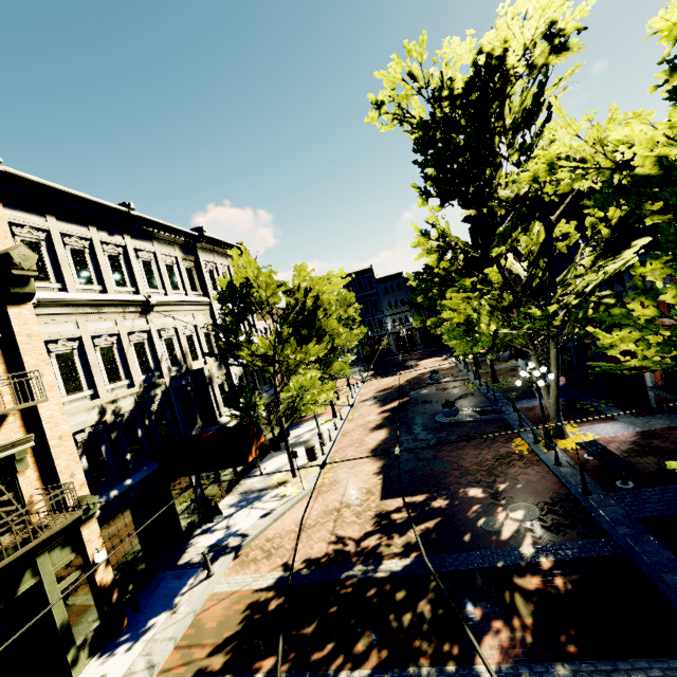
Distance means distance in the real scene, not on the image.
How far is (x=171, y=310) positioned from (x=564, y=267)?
67.8ft

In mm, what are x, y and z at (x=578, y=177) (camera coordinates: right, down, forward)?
(4158, -2800, 5875)

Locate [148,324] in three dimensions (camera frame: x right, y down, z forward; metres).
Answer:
(-8.35, -0.63, 14.88)

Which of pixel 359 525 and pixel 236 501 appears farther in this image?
pixel 236 501

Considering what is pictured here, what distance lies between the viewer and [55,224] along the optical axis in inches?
462

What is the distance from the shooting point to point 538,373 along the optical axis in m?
13.3

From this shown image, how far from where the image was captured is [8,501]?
850 cm

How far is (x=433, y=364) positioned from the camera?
125 feet

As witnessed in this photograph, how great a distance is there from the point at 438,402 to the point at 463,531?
45.7 feet

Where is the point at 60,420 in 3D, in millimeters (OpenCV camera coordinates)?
(-8036, 2373, 9797)

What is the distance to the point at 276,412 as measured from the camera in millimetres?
24875

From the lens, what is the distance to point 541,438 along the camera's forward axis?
15.0 m

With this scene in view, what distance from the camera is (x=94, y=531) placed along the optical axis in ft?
32.5

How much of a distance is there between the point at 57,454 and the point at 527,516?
46.1 ft

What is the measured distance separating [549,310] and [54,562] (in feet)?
55.0

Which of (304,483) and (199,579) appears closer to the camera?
(199,579)

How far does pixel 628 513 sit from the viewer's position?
9.52 meters

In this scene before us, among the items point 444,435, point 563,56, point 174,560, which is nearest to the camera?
point 563,56

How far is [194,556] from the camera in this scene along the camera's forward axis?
1283 cm

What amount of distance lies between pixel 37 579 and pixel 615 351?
14045 mm

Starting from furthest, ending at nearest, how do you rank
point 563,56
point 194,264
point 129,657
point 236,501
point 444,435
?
point 194,264 → point 444,435 → point 236,501 → point 563,56 → point 129,657

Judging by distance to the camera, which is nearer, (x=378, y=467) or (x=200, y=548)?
(x=200, y=548)

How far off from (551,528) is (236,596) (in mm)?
9698
